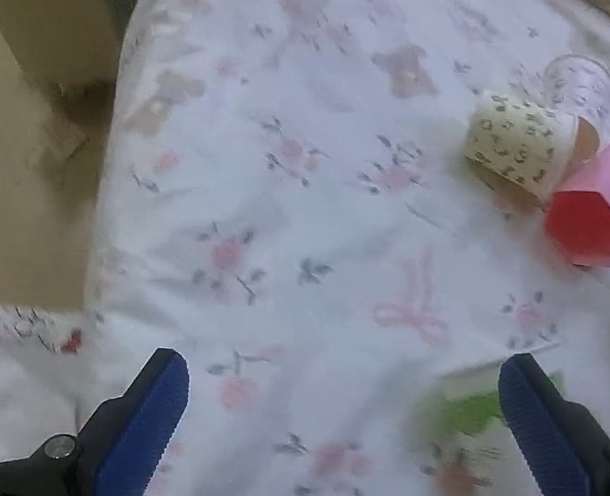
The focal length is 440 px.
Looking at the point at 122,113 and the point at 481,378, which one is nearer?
the point at 481,378

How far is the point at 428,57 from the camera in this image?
1.174 feet

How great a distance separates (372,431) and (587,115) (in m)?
0.270

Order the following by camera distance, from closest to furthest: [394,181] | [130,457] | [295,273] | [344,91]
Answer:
[130,457]
[295,273]
[394,181]
[344,91]

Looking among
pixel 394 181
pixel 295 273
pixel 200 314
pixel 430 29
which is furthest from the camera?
pixel 430 29

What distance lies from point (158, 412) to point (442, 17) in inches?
17.15

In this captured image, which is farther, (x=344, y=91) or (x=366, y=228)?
(x=344, y=91)

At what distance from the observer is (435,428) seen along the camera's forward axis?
226 mm

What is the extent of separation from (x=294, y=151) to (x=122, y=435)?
246 mm

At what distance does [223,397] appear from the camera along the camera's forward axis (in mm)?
219

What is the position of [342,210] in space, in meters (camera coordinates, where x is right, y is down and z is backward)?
(0.024, -0.024, -0.285)

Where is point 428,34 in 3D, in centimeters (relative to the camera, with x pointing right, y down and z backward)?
(11.5, -20.4, -37.2)

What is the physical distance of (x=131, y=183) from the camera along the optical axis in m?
0.270

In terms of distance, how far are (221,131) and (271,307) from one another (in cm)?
12.7

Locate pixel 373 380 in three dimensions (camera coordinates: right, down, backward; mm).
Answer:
(38, 75, -237)

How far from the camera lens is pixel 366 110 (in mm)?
325

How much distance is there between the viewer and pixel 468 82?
1.154ft

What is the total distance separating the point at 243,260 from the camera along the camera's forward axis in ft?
0.862

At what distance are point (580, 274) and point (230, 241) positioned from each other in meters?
0.248

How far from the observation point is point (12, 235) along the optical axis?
0.809 meters

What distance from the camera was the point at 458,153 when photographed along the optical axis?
0.313m

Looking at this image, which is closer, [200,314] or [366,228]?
[200,314]

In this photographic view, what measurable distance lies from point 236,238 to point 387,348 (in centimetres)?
11.1
